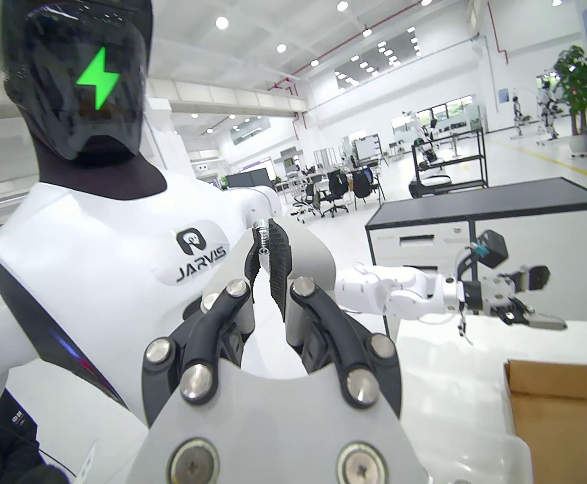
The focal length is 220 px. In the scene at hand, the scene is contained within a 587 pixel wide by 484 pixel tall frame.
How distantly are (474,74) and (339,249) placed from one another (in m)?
5.891

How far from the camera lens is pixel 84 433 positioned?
1.270 meters

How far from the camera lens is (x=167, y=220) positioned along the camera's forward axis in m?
0.255

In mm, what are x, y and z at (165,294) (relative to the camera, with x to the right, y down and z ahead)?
(-124, 63, 228)

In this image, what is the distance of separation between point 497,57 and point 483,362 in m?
7.189

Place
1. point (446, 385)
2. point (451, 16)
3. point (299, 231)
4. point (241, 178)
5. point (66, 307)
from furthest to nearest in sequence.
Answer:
point (451, 16)
point (241, 178)
point (446, 385)
point (66, 307)
point (299, 231)

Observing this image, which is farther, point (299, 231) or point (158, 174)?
point (158, 174)

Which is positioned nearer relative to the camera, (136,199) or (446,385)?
(136,199)

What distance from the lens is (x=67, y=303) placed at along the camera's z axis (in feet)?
0.628

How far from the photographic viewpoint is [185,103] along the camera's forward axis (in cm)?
490.5

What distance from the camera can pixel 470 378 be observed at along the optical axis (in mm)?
441

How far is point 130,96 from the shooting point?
0.900ft

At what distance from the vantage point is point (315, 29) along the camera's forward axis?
4.806 m

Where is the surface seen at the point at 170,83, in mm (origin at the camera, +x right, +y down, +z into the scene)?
(-2469, -3290, 4666)

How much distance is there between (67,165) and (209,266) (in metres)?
0.223

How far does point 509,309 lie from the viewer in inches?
13.15

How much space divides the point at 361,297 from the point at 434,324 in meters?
0.303

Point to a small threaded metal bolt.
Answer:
(261,235)
